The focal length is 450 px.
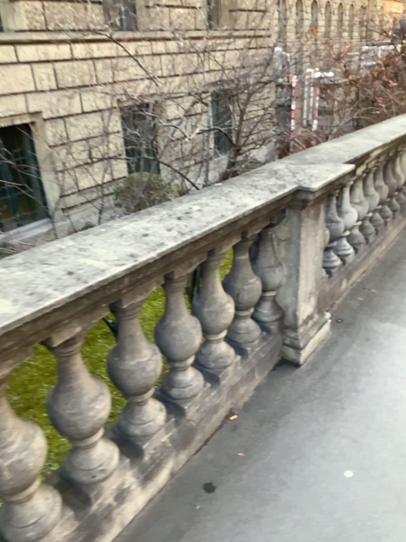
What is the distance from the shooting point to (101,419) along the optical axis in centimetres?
147

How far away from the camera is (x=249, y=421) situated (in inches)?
83.1

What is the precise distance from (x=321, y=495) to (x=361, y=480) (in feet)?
0.62

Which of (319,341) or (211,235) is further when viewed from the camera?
(319,341)

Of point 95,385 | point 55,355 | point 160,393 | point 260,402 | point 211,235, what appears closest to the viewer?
point 55,355

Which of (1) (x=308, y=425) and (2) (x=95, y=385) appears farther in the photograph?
(1) (x=308, y=425)

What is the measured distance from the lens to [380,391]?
7.50 feet

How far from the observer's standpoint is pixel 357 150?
266 cm

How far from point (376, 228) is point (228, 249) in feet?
6.92

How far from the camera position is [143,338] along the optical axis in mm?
2014

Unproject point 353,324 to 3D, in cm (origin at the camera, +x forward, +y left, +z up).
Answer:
(289, -98, -38)

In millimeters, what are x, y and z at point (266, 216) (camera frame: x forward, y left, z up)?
(1933, -278, 212)

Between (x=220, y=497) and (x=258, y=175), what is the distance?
142 centimetres

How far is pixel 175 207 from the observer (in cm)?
170

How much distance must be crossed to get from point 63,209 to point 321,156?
1.47m

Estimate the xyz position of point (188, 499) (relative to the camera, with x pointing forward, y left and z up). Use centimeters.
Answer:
(174, 5, -91)

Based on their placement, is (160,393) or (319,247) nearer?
(160,393)

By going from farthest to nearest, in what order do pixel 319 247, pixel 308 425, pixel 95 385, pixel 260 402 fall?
pixel 319 247 → pixel 260 402 → pixel 308 425 → pixel 95 385

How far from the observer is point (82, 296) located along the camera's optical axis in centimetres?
115

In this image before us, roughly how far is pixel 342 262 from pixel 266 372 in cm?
128

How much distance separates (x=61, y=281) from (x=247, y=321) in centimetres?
125

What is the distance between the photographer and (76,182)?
2.53 meters

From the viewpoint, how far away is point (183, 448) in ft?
6.15
